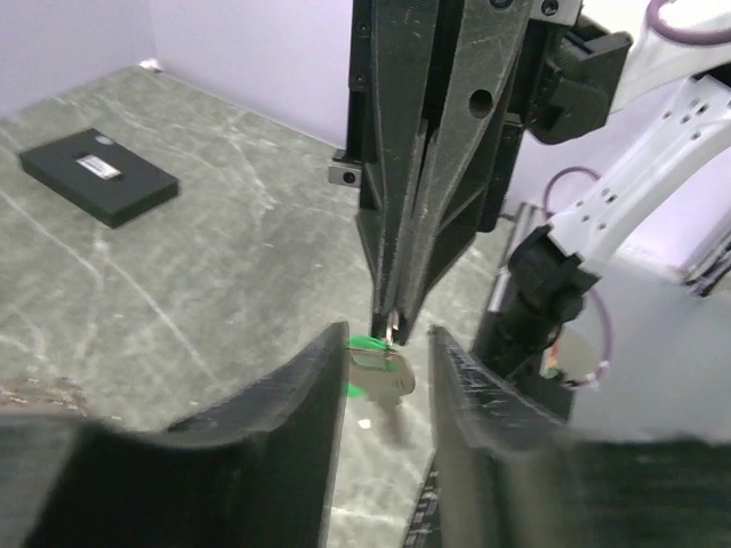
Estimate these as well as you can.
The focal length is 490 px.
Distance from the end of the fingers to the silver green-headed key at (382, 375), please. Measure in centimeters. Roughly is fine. 2
